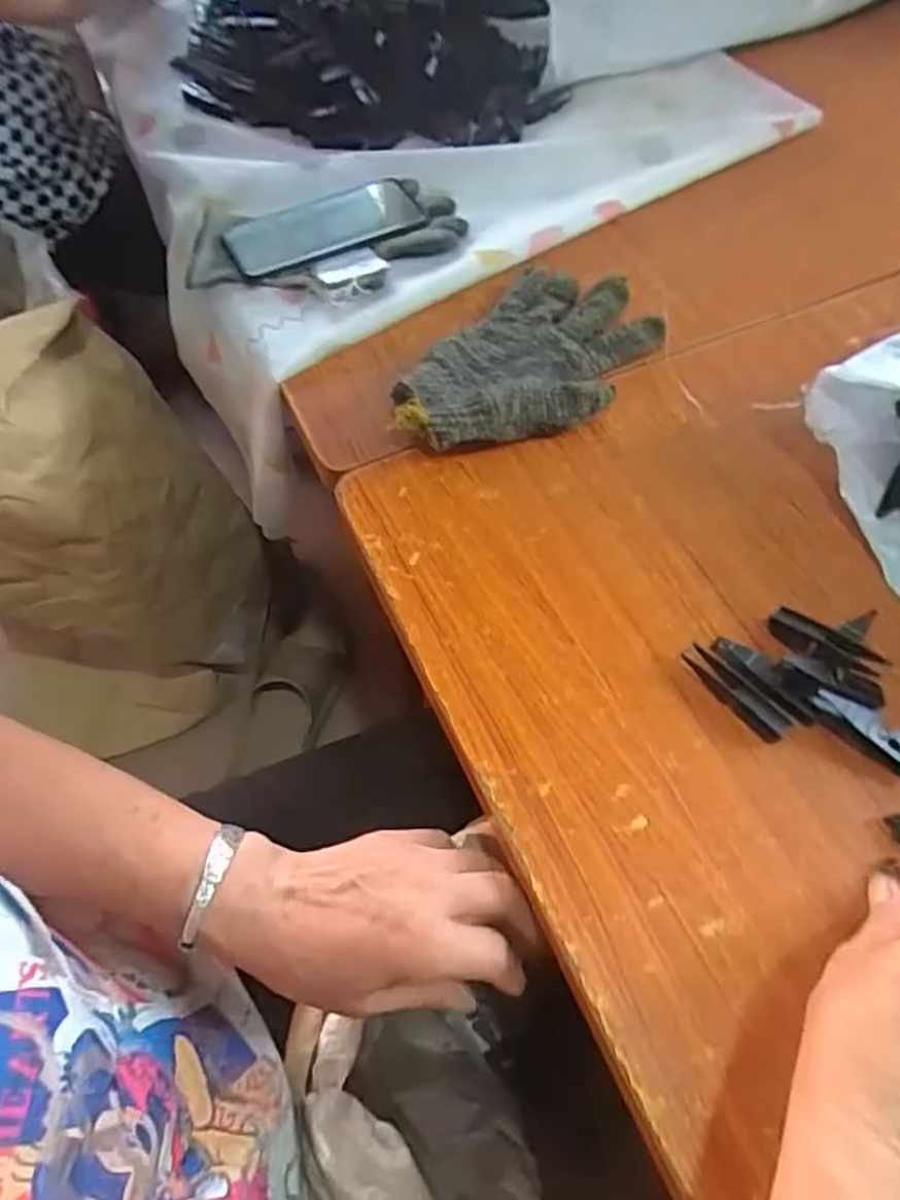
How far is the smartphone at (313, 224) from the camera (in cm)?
60.1
